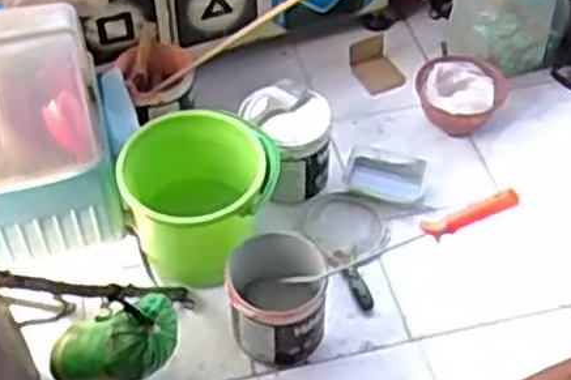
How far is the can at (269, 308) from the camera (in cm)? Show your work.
Edge pixels: (277, 231), (278, 368)
Actual size ~ 24.9 cm
Apparent size = sqrt((278 - 277)**2 + (368 - 231)**2) = 137 px
Focal length ~ 890 px
Distance from the camera = focal length * actual size / apparent size = 890 * 24.9 / 137 = 161.8 cm
